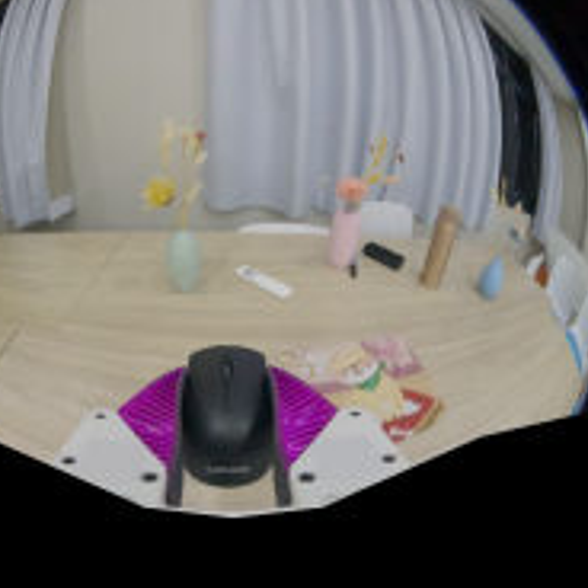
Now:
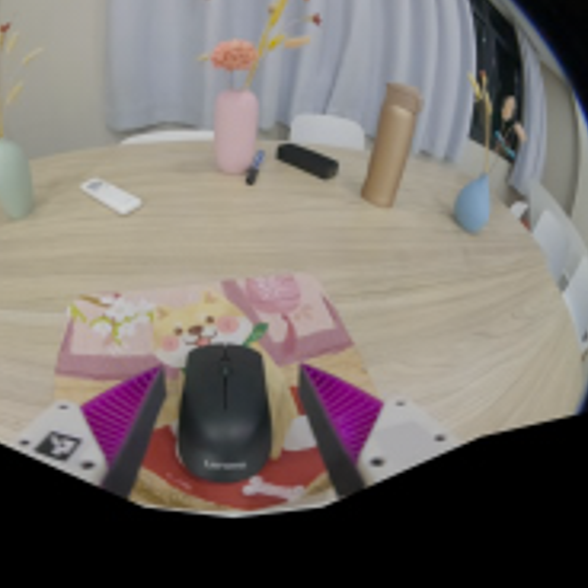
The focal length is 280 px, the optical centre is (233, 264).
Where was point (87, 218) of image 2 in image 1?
[255, 299]
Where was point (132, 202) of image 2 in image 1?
[287, 290]
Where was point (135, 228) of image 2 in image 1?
[295, 308]
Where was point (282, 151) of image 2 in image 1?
[368, 249]
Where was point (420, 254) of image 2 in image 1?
[455, 319]
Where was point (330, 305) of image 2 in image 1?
[411, 351]
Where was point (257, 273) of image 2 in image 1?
[373, 336]
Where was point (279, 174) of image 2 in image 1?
[369, 268]
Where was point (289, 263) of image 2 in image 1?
[388, 330]
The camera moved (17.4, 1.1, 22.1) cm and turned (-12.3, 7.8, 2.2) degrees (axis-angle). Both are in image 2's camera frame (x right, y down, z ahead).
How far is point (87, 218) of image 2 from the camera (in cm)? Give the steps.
Match in image 1: (255, 299)
Lens distortion: too large to triangulate
Depth ~ 35.4 cm
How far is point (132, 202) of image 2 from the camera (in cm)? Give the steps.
Match in image 1: (287, 290)
Lens distortion: too large to triangulate
Depth ~ 36.8 cm
